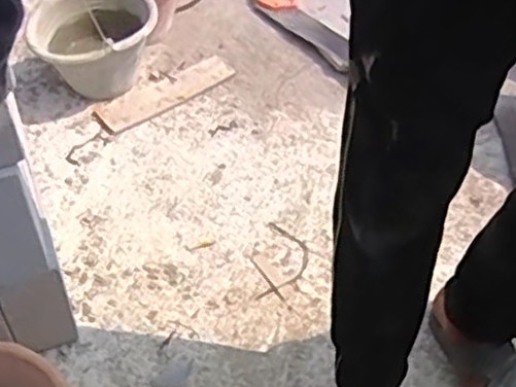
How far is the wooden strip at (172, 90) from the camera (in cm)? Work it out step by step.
Endpoints: (99, 123), (228, 65)
Real size ≈ 30.9 cm
Size in pixels = sqrt((228 - 99)^2 + (123 - 65)^2) = 141 px
Focal length ≈ 700 px
Depth = focal length * real size / size in pixels = 700 * 30.9 / 141 = 153.4 cm
